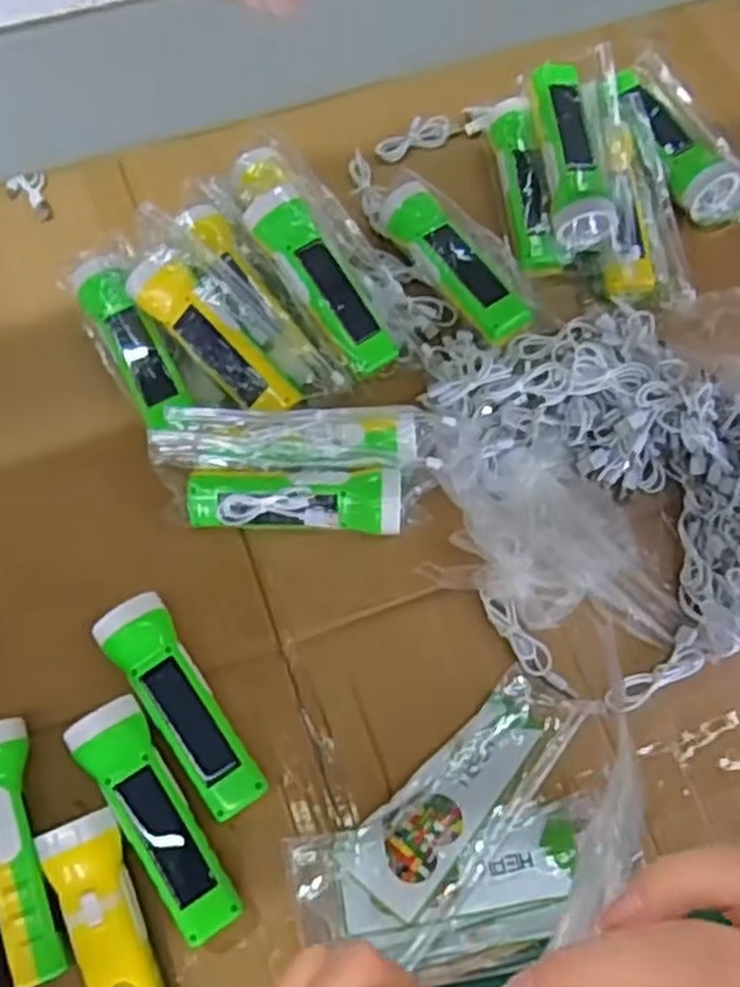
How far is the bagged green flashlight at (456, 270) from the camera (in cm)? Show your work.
Opposite edges: (389, 189), (526, 329)
Physical size ≈ 17.5 cm
Apparent size = √((526 - 389)² + (329 - 189)²) = 196 px
Focal length ≈ 830 px
Depth = focal length · physical size / apparent size = 830 · 17.5 / 196 = 74.1 cm
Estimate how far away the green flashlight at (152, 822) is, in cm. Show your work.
Opposite edges: (93, 711), (223, 929)
Physical size ≈ 17.5 cm
Apparent size = √((223 - 93)² + (929 - 711)²) = 254 px
Depth = focal length · physical size / apparent size = 830 · 17.5 / 254 = 57.2 cm
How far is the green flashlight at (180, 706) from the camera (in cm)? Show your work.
Opposite edges: (117, 605), (251, 805)
Physical size ≈ 17.4 cm
Apparent size = √((251 - 117)² + (805 - 605)²) = 241 px
Depth = focal length · physical size / apparent size = 830 · 17.4 / 241 = 59.9 cm
